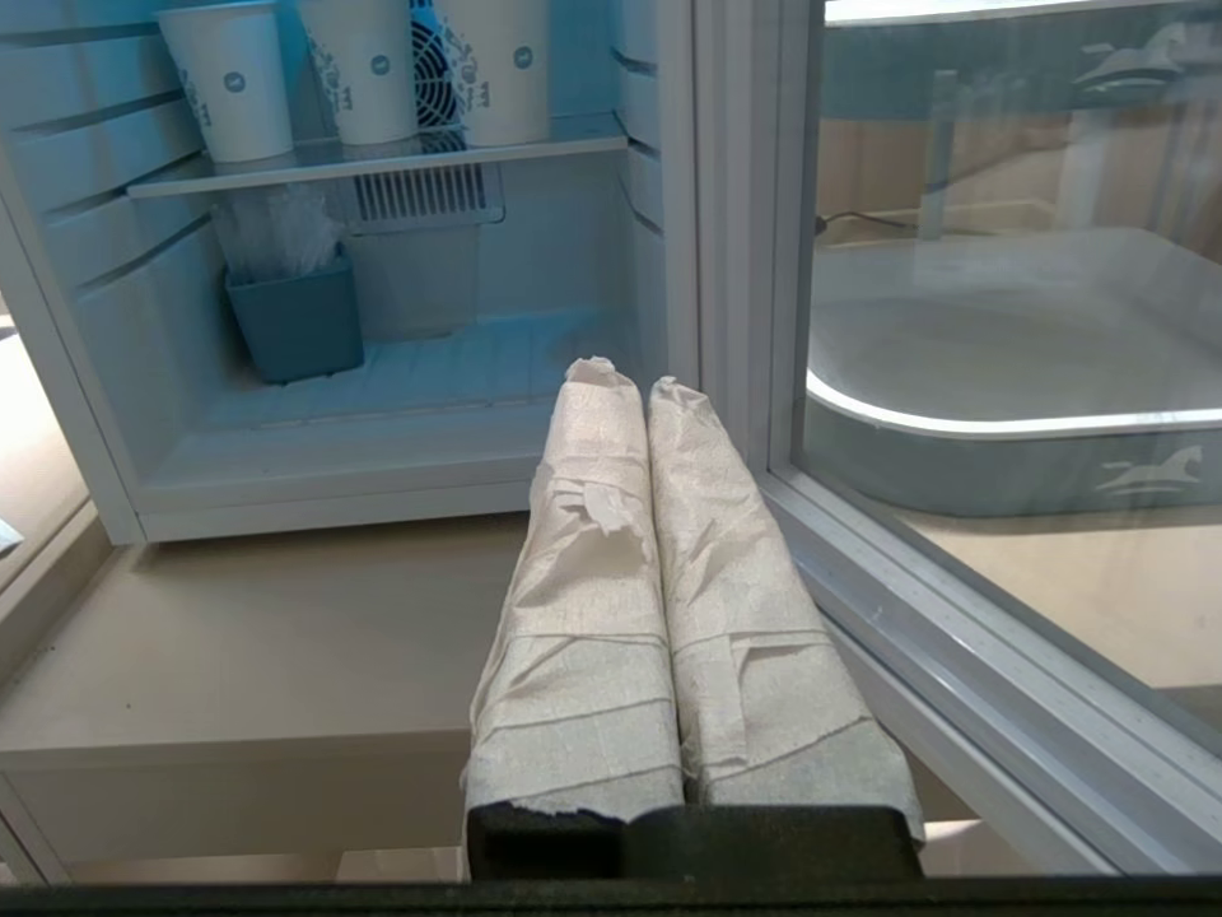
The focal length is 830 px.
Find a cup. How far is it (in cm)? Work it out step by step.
Location: (224, 71)
Endpoints: (183, 88), (283, 75)
Size in pixels = √((283 - 183)² + (88 - 75)²) = 101 px
True size ≈ 6.0 cm
Distance = focal length × true size / size in pixels = 830 × 6.0 / 101 = 49.3 cm
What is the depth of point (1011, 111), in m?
0.460
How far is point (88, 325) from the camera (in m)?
0.442
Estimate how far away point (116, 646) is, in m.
0.439
